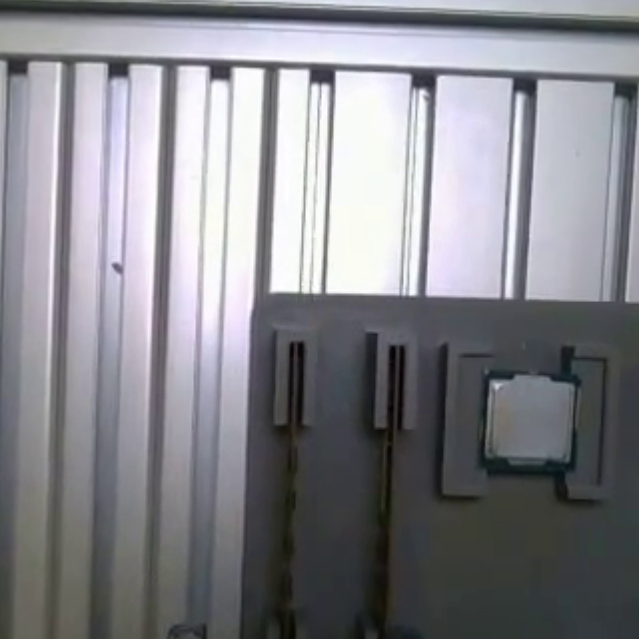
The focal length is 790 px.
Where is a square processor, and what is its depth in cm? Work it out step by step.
Position in the image: (528, 422)
Edges: (526, 472), (532, 374)
Apparent size = √((532 - 526)² + (472 - 374)²) = 98 px
Real size ≈ 3.6 cm
Distance = focal length · real size / apparent size = 790 · 3.6 / 98 = 29.0 cm
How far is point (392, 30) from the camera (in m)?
0.303
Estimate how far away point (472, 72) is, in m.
0.302
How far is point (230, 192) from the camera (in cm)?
30.4
